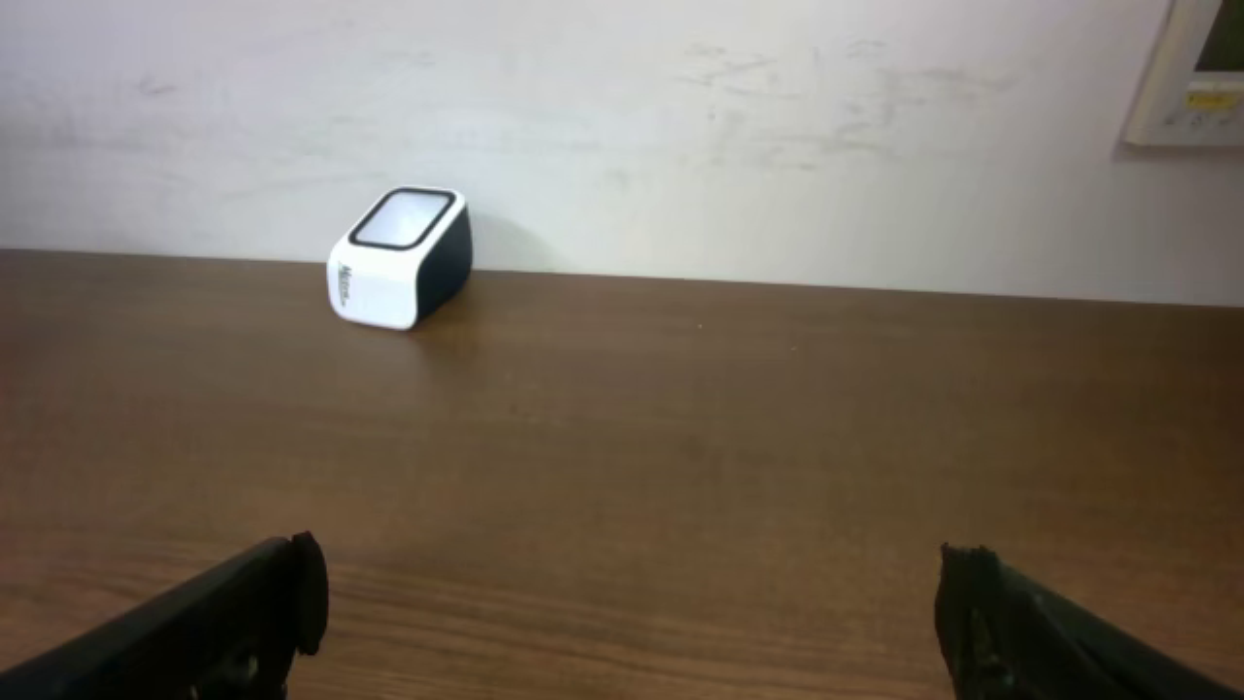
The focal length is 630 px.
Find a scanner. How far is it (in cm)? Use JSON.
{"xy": [401, 257], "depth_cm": 51.3}
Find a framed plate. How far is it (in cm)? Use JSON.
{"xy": [1190, 78], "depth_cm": 48.4}
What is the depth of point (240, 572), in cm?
8.0
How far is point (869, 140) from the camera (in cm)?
54.7
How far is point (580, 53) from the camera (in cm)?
54.5
